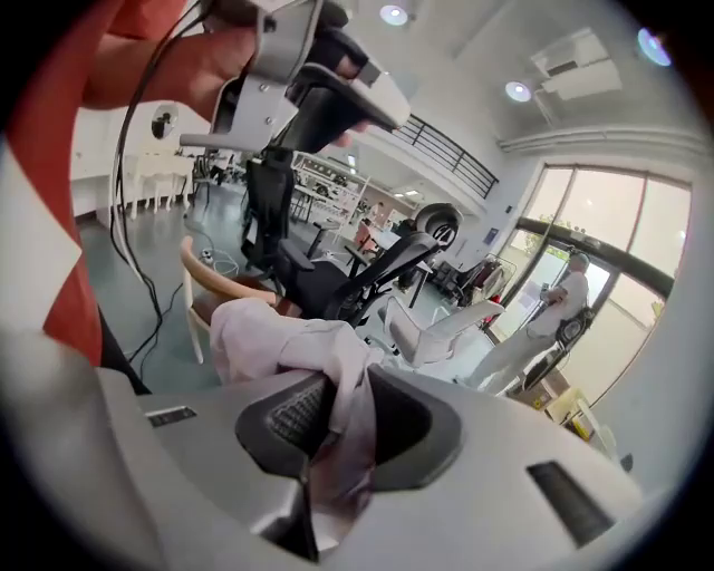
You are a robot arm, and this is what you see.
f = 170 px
**Question:** ok so the point at (291,253) and the point at (481,349), which one is further away from the camera in this shot
Use a full sentence.
**Answer:** Of the pair the point at (291,253) and the point at (481,349), the one farther out is the point at (481,349).

**Question:** I need the actual distance from the point at (489,234) to the point at (461,250), not the on-screen one. Use a full sentence.
**Answer:** Measured point to point, the point at (489,234) and the point at (461,250) are 100 centimeters apart.

**Question:** Tell me how far it is between the point at (256,219) and the point at (443,276). Use a full sentence.
**Answer:** The estimated distance from the point at (443,276) to the point at (256,219) is 480 centimeters.

**Question:** camera distance: the point at (443,276) less than the point at (256,219)?
**Answer:** Nope.

**Question:** From where this photo was taken, how far away is the point at (461,250)? Use a full sentence.
**Answer:** Measured from the camera, the point at (461,250) is 460 centimeters away.

**Question:** What is the distance between the camera and the point at (489,234)? Use a full sentence.
**Answer:** Along the camera's viewing axis, the point at (489,234) is 370 centimeters out.

